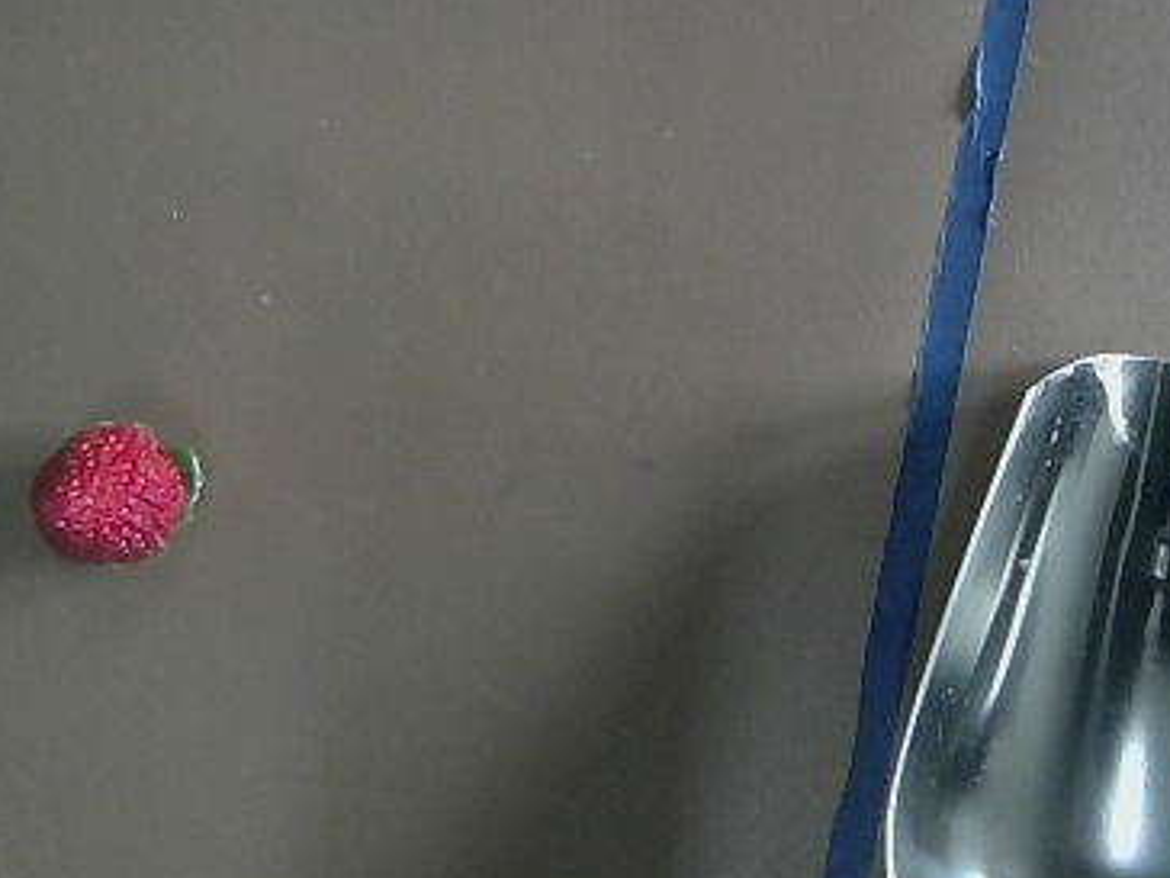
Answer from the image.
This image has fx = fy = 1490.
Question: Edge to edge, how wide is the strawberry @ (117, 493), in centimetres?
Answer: 3.8

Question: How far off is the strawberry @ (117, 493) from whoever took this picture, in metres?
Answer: 0.325

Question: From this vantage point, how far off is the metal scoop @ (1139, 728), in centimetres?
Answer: 31.1

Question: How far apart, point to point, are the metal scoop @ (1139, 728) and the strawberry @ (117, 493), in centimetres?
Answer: 22.5

